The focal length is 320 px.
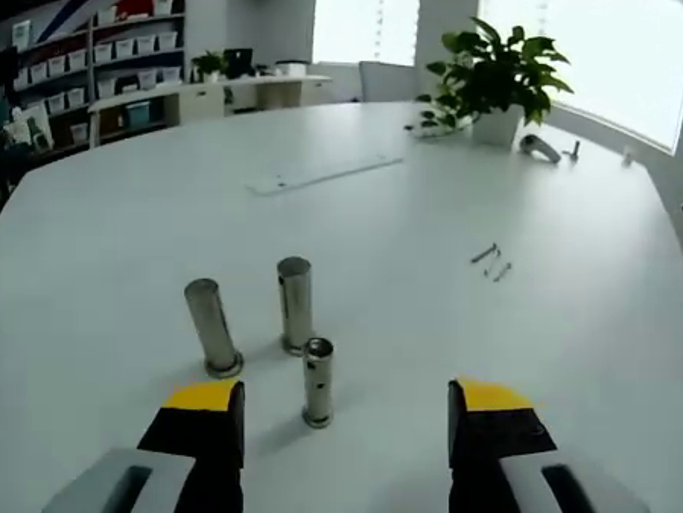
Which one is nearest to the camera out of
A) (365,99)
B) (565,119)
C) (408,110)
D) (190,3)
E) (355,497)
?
(355,497)

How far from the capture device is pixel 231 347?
182 mm

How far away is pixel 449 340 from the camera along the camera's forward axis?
22.0 cm

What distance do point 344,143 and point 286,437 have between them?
0.581 meters

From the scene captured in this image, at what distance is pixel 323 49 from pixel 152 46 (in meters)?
2.527

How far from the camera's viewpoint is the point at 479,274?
11.31 inches

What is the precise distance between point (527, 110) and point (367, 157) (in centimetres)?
45.7

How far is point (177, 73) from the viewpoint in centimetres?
374.3

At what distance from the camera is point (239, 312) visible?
0.232 m

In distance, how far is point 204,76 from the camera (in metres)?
2.611

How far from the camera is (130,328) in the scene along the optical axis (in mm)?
204

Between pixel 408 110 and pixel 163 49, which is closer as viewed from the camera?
pixel 408 110

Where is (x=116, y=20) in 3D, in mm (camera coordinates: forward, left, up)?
(2814, 3249, 3332)

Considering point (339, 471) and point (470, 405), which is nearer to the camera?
point (470, 405)

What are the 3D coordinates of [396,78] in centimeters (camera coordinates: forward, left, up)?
(154.0, -29.8, 95.9)

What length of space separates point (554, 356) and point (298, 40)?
4.868m

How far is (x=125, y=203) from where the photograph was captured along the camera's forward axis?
37.6 cm

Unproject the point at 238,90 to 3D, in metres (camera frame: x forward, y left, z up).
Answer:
(3.874, 1.433, 2.276)

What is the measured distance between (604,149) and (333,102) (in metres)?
2.994

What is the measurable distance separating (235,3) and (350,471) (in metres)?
5.964

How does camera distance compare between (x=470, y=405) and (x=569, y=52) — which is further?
(x=569, y=52)

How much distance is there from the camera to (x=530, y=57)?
2.100 ft

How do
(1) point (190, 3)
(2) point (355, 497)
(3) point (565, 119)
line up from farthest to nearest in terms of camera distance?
(1) point (190, 3) > (3) point (565, 119) > (2) point (355, 497)
